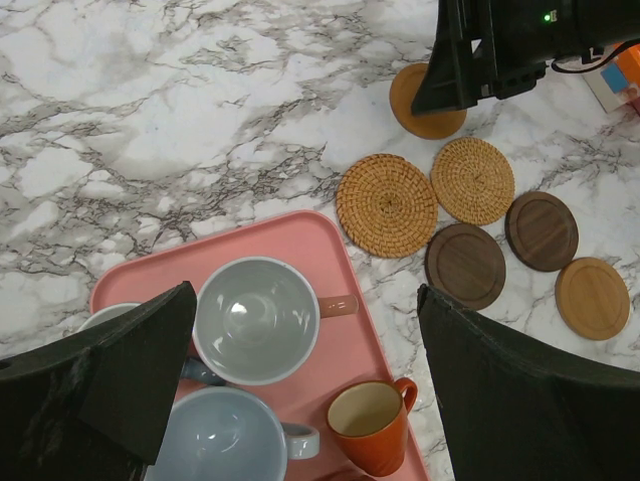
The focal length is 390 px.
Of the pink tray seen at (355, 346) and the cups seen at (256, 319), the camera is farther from the pink tray.
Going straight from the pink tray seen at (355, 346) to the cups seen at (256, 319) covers 102 millimeters.
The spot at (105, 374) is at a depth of 89 millimeters.
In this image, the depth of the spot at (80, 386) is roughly 80 millimeters.
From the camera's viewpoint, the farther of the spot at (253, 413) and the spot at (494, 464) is the spot at (253, 413).
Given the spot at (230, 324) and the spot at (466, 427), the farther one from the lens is the spot at (230, 324).
